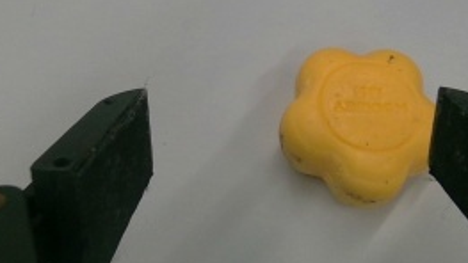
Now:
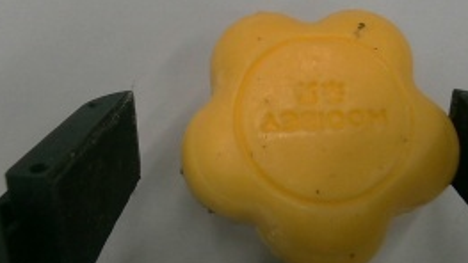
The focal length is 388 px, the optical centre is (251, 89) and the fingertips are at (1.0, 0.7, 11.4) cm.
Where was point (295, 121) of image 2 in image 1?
[353, 106]
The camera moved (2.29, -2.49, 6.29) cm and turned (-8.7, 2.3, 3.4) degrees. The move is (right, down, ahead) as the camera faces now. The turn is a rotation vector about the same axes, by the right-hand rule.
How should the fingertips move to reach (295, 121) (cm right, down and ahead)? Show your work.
Same point in image 1: (353, 106)
Lens distortion: small
Without the rotation = (353, 106) rotated by (8.7, -2.3, -3.4) degrees = (336, 41)
Parallax in y = 41 - 121 = -80 px
Pixels from centre = 41 - 89 = -48 px
Depth = (focal length × move down - pixels from centre × move ahead) / parallax = (388 × (-2.49) - (-48) × 6.29) / (-80) = (-966.12 - (-301.92)) / (-80) = -664.2 / (-80) = 8.3 cm
Right of the camera = (x - centre x) × depth / focal length = (295 - 251) × 8.3 / 388 = 0.9 cm
Down from the camera = (y - centre y) × depth / focal length = (121 - 89) × 8.3 / 388 = 0.7 cm
From the fingertips = (right, down, depth) - fingertips = (0.9, 0.7, 8.3) - (1.0, 0.7, 11.4) = (-0.1, 0.0, -3.1) cm
Between the fingers? maybe
